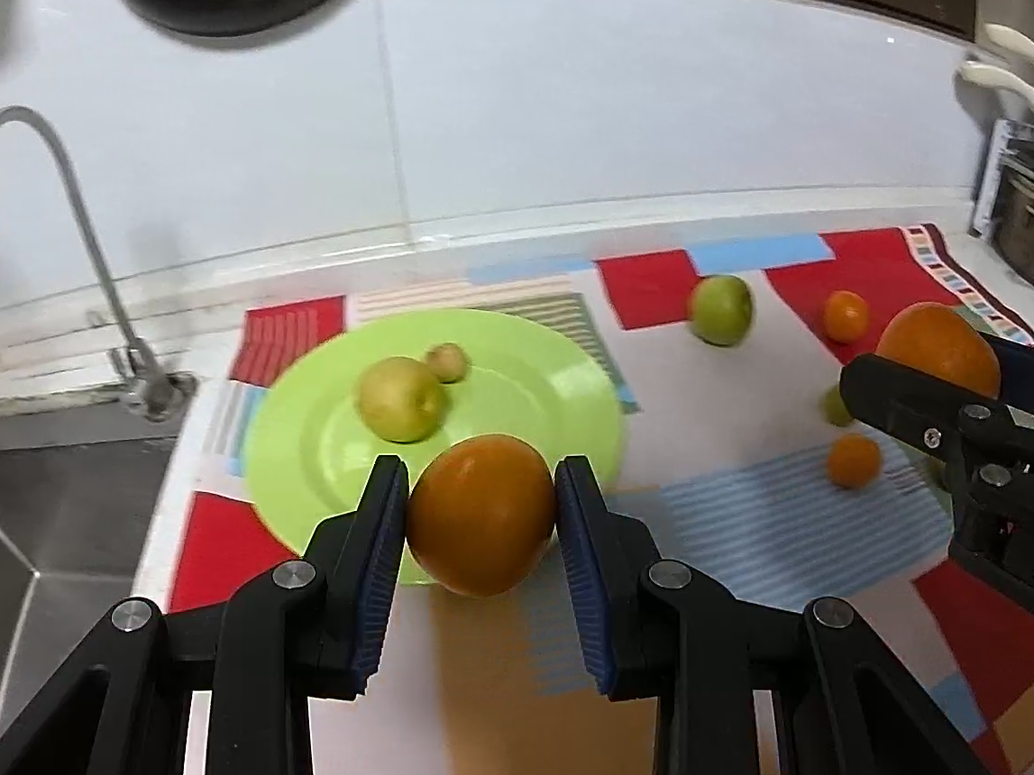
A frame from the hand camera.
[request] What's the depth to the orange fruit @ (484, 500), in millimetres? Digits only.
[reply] 105
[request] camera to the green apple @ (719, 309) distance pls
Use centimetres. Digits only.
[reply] 36
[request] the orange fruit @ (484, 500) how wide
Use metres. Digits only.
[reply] 0.03
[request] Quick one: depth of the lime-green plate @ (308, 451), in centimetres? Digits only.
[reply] 31
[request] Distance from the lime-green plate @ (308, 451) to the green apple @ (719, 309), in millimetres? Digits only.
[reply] 285
